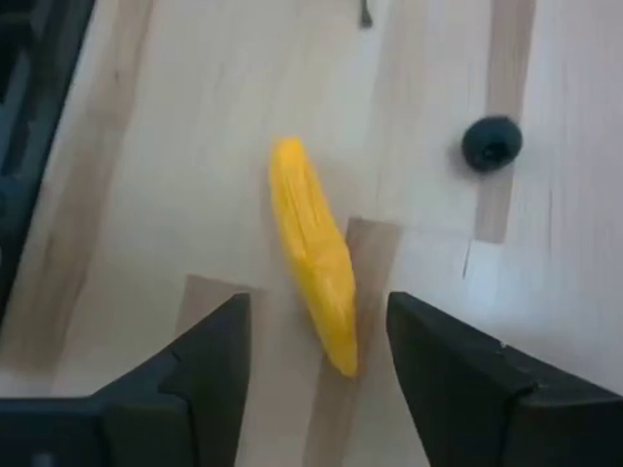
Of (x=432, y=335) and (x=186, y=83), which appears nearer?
(x=432, y=335)

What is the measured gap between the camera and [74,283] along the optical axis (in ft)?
0.399

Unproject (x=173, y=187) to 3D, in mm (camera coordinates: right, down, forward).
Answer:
(-42, -14, 126)

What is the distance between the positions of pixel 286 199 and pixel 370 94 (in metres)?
0.045

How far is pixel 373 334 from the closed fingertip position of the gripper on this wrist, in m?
0.019

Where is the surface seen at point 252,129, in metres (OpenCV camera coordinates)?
(-0.018, -0.032, 0.129)

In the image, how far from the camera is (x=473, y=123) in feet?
0.397

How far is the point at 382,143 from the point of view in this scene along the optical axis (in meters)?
0.127

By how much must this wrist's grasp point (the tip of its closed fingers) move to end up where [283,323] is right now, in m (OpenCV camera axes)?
(-0.010, 0.006, 0.009)

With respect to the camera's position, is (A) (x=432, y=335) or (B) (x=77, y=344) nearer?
(A) (x=432, y=335)

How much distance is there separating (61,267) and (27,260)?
0.012 metres

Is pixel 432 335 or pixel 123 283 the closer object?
pixel 432 335

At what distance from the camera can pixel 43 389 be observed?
11.6cm

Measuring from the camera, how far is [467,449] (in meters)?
0.071

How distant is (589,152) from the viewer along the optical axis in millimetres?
125

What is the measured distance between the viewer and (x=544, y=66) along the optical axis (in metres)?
0.130

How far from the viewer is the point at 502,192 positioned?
0.124 meters

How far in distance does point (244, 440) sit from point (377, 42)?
12.4 cm

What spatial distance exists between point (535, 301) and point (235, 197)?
0.291 ft

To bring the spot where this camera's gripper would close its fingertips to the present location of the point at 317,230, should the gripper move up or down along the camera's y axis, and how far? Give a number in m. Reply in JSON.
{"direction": "up", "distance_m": 0.020}

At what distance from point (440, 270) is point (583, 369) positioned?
0.044 m

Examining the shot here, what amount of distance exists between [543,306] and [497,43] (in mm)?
79

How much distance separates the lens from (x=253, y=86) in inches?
5.16

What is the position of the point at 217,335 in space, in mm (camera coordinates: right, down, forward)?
(-18, 19, 78)

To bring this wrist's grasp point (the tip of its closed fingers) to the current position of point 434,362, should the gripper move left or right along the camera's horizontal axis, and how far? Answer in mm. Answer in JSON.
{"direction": "right", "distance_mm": 21}
